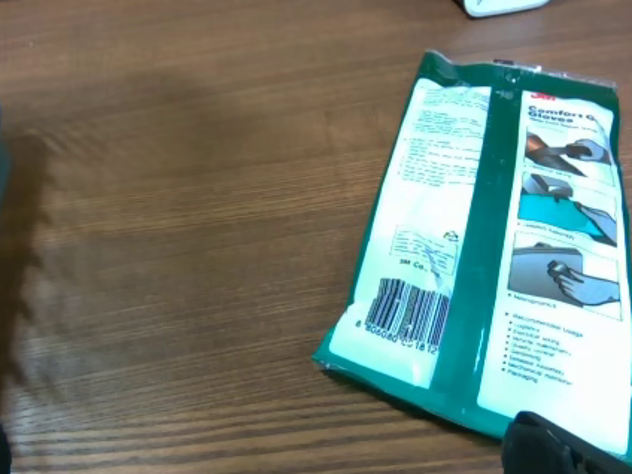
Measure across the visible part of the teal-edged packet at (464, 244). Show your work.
Real size ≈ 13.2 cm
Edge pixels: (368, 228), (631, 272)
Size in the image = sqrt((631 - 368)^2 + (272 - 228)^2) = 267 px
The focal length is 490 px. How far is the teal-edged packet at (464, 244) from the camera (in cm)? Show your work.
Distance from the camera = focal length * real size / size in the image = 490 * 13.2 / 267 = 24.2 cm
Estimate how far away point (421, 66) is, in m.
0.370
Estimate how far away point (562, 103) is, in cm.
32.3
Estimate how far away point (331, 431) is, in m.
0.221
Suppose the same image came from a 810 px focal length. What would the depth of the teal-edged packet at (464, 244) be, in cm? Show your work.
Distance from the camera = focal length * real size / size in the image = 810 * 13.2 / 267 = 40.0 cm
